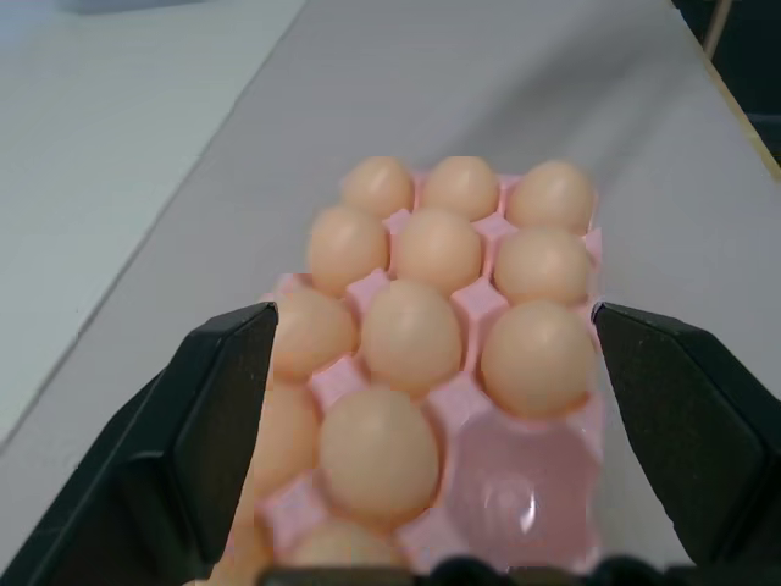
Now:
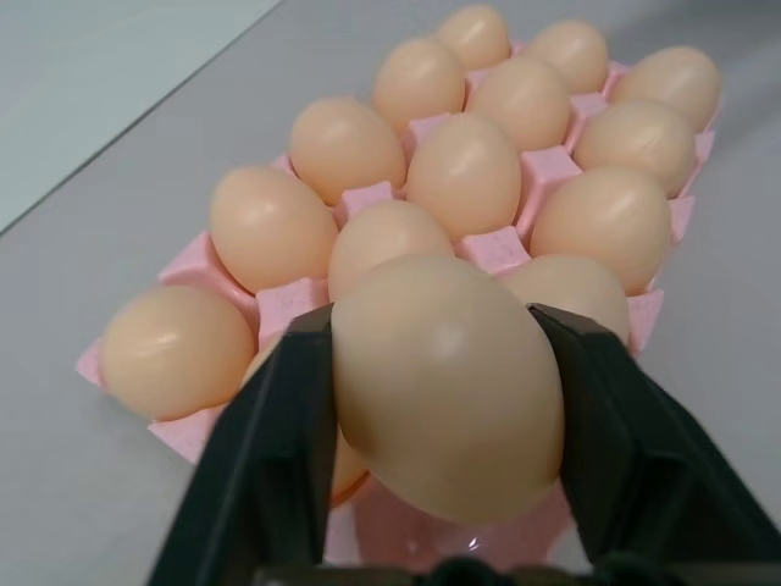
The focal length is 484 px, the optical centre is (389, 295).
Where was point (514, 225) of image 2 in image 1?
[463, 367]
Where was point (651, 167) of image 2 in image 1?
[559, 287]
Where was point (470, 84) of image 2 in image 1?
[389, 231]
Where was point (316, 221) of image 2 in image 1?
[295, 415]
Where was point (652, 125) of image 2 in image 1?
[549, 251]
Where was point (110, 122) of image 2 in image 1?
[59, 333]
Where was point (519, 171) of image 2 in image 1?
[454, 317]
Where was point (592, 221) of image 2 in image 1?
[527, 359]
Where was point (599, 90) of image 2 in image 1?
[496, 209]
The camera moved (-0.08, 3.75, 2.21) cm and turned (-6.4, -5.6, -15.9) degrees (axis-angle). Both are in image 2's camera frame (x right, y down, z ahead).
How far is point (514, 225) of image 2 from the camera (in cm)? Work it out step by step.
Match in image 1: (463, 367)
Lens distortion: small
Without the rotation = (463, 367) rotated by (6.4, 5.6, 15.9) degrees = (495, 338)
Parallax in y = 338 - 225 = 113 px
Pixels from centre = 338 - 295 = 43 px
Depth = (focal length * move down - pixels from centre * move ahead) / parallax = (484 * 3.75 - 43 * 2.21) / 113 = (1815 - 95.03) / 113 = 1719.97 / 113 = 15.2 cm
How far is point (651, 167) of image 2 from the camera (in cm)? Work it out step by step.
Match in image 1: (559, 287)
Lens distortion: small
Without the rotation = (559, 287) rotated by (6.4, 5.6, 15.9) degrees = (617, 288)
Parallax in y = 288 - 167 = 121 px
Pixels from centre = 288 - 295 = -7 px
Depth = (focal length * move down - pixels from centre * move ahead) / parallax = (484 * 3.75 - (-7) * 2.21) / 121 = (1815 - (-15.47)) / 121 = 1830.47 / 121 = 15.1 cm
